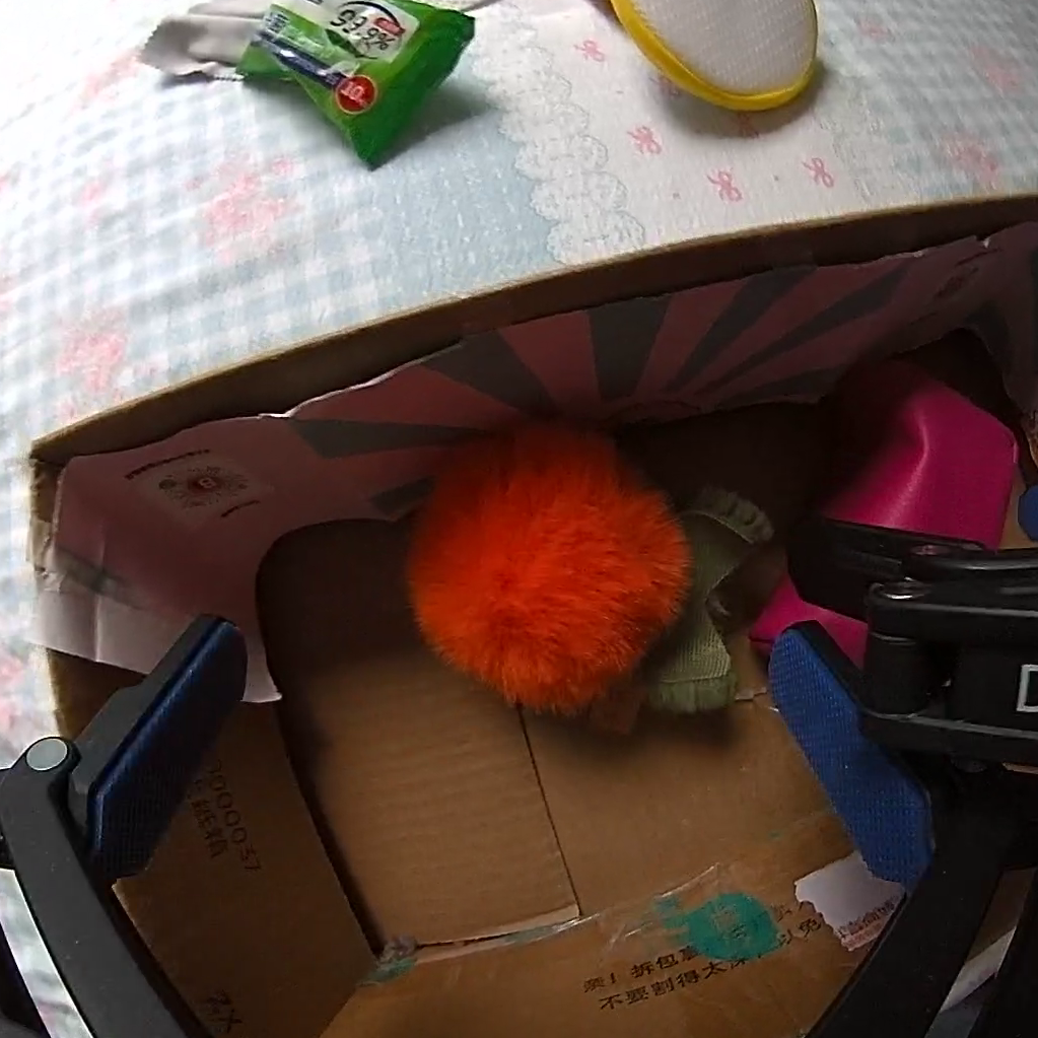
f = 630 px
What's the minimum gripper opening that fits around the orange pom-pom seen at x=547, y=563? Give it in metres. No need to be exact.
0.07 metres

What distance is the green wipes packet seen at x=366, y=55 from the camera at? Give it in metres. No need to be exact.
0.22 metres

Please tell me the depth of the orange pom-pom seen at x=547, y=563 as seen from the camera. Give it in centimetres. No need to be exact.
14 centimetres

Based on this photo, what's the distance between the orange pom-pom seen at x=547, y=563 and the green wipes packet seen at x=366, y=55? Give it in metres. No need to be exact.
0.22 metres

